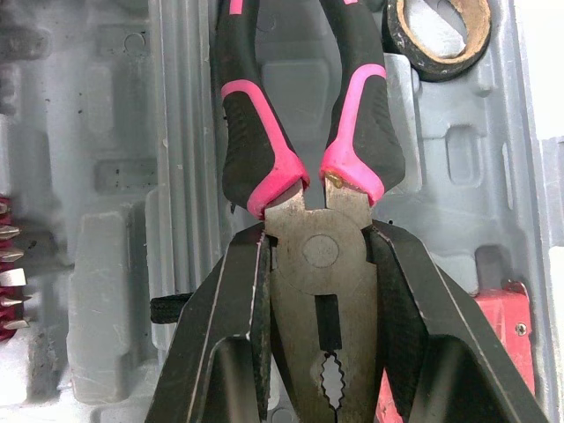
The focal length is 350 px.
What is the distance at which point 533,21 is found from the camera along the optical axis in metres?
0.133

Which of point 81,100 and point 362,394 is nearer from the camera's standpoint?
point 362,394

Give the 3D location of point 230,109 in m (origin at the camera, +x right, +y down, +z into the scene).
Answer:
(-0.015, -0.029, 0.096)

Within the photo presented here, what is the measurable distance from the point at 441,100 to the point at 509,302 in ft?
0.256

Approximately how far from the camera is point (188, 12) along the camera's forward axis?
4.57 inches

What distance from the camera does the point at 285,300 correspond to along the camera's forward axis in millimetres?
76

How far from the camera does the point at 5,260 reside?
11.3cm

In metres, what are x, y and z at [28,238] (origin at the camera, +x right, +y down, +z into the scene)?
(-0.087, 0.009, 0.116)

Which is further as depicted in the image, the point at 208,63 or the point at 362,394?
the point at 208,63

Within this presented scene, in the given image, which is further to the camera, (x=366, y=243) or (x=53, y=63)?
(x=53, y=63)

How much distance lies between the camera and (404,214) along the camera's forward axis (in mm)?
127

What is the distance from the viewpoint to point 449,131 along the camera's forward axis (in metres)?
0.130

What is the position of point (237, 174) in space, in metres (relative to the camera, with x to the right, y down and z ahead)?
(-0.012, -0.010, 0.088)

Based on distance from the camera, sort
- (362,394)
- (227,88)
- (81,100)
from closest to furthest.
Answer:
(362,394), (227,88), (81,100)

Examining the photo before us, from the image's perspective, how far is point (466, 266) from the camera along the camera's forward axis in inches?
4.95

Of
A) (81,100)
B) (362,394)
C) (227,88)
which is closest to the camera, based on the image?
(362,394)

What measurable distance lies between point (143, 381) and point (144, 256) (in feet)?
0.138

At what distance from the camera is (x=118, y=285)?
0.374 feet

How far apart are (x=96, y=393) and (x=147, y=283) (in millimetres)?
39

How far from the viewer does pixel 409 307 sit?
63mm

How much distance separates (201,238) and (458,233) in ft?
0.308

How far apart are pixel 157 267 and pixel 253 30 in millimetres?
83

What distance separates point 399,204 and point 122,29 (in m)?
0.120
